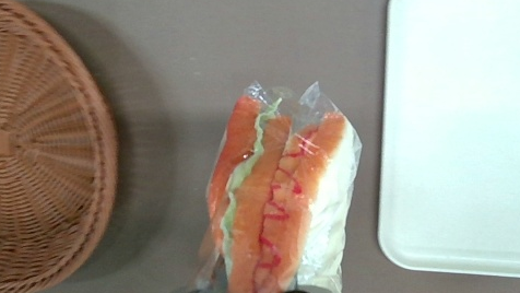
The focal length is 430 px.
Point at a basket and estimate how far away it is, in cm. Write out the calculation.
Location: (16, 151)
Edge pixels: (29, 10), (29, 292)
Apparent span = 292 − 10 = 282 px
Actual span ≈ 26.5 cm
Depth = focal length × actual span ÷ apparent span = 430 × 26.5 ÷ 282 = 40.4 cm
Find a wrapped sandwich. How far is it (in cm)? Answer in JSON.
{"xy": [280, 208], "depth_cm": 13.3}
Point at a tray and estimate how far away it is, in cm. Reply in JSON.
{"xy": [513, 118], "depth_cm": 36.3}
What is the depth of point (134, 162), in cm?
42.6
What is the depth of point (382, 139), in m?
0.381
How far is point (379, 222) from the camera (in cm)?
39.5
